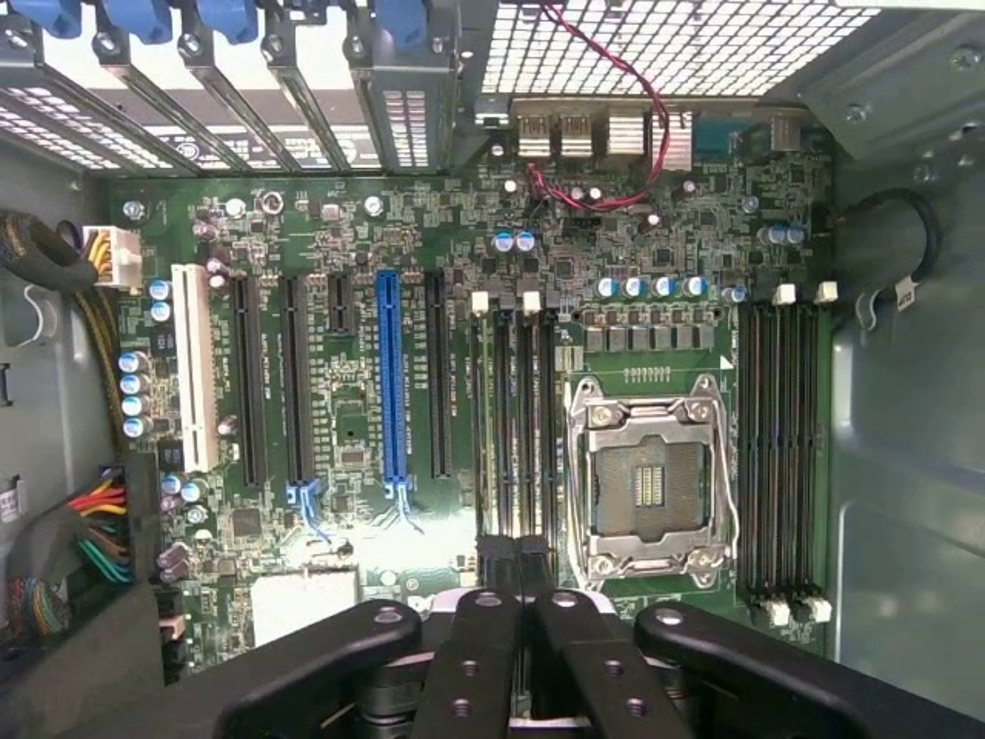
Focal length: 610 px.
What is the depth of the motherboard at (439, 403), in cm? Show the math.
Actual span ≈ 31.4 cm
Edge pixels: (126, 427), (825, 375)
Span in the image = √((825 − 126)² + (427 − 375)²) = 701 px
Depth = focal length × actual span ÷ span in the image = 610 × 31.4 ÷ 701 = 27.3 cm
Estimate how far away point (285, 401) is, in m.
0.264
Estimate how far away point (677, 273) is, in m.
0.278
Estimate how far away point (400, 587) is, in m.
0.277
